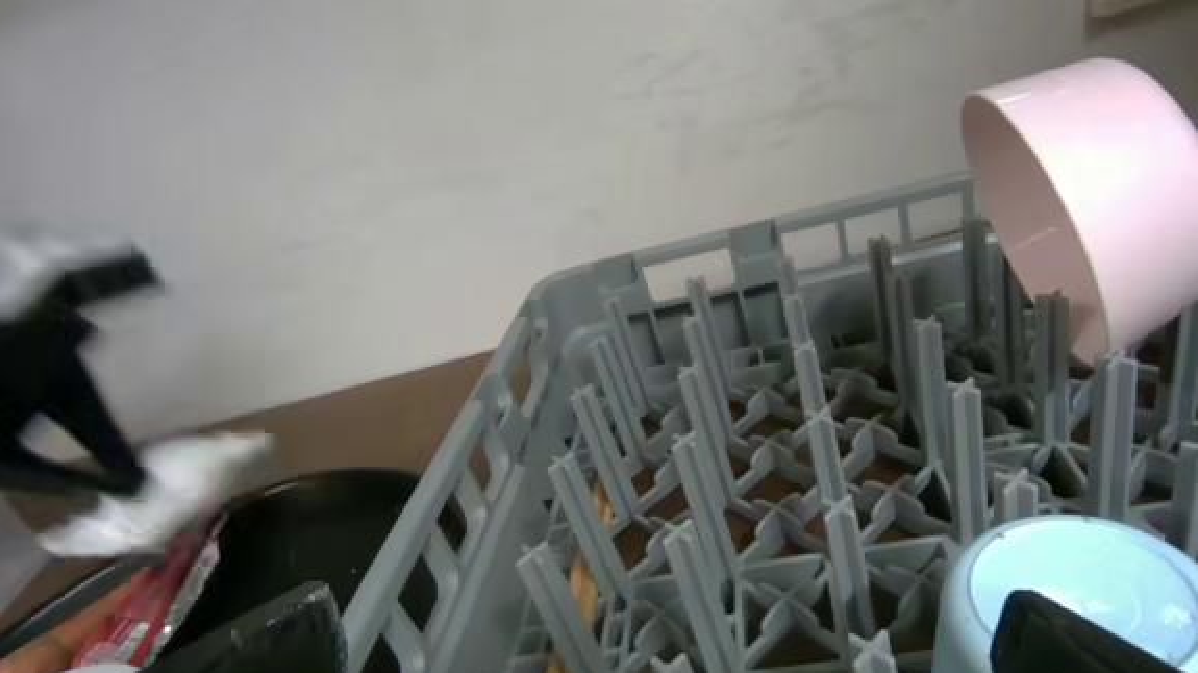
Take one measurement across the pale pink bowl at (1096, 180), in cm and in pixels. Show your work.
Physical size ≈ 10.0 cm
Edges: (1046, 73), (1163, 324)
Size in the image = √((1163 - 1046)² + (324 - 73)²) = 277 px
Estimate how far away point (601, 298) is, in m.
0.469
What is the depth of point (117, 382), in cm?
67.6
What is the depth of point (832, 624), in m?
0.272
